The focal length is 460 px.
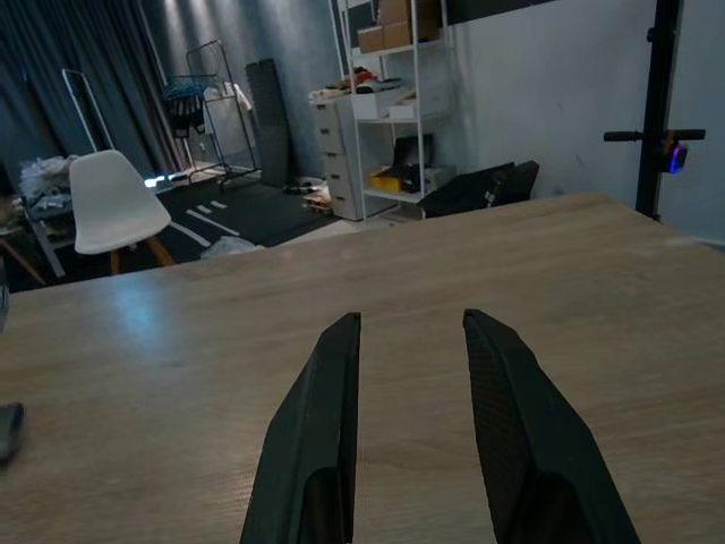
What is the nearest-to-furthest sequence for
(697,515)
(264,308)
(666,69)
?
(697,515) < (264,308) < (666,69)

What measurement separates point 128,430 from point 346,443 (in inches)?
13.63

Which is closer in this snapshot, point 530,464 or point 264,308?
point 530,464

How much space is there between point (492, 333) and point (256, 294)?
0.46 meters

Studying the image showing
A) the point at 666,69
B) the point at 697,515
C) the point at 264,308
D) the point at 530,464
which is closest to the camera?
the point at 530,464

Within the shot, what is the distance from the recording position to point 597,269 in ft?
1.44

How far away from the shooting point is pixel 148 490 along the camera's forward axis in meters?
0.29

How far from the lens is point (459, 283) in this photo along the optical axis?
46.4 centimetres

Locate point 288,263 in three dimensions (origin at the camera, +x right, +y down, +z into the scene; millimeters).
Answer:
(-98, -2, 587)

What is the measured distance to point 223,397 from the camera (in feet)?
1.20

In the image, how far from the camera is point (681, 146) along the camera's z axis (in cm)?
113.3

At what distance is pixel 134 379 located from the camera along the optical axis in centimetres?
40.8

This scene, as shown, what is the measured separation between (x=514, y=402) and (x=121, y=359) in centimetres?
45.3

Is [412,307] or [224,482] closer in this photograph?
[224,482]

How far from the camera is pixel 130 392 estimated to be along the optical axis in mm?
390

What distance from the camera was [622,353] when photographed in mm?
330

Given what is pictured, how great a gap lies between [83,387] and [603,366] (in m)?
0.43

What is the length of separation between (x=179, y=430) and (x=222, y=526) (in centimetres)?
10.2

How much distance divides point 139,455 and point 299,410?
0.31 meters

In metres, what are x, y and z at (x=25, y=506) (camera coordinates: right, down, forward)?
(-0.222, 0.157, 0.299)

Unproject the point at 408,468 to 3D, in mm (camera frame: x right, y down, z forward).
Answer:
(26, 121, 272)

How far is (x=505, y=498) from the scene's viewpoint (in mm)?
75
